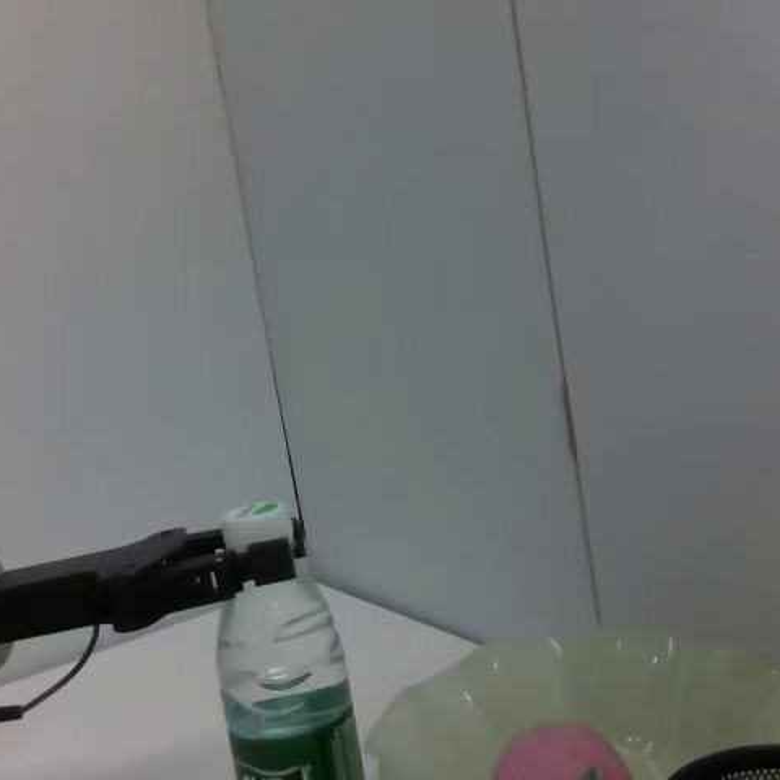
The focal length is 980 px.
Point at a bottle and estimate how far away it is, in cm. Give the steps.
Position in the image: (283, 701)
Edge pixels: (217, 655), (338, 636)
Size in pixels = sqrt((338 - 217)^2 + (655 - 636)^2) = 122 px
True size: about 5.7 cm
Distance from the camera = focal length * true size / size in pixels = 980 * 5.7 / 122 = 45.8 cm
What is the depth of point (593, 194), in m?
0.548
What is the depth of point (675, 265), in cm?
51.1
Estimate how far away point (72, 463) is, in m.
0.845
